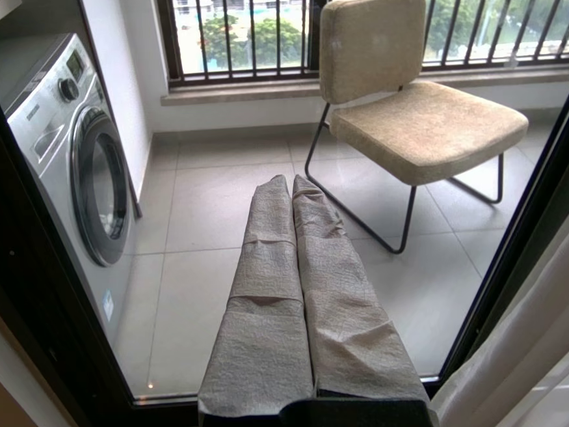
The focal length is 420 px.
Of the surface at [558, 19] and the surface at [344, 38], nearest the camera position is the surface at [344, 38].
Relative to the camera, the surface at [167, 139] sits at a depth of 2.37 metres.
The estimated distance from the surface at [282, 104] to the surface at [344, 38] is 0.71 metres.
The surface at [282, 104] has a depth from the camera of 2.35 metres.
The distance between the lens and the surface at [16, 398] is 0.79 metres.
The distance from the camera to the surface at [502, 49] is 2.43 metres.
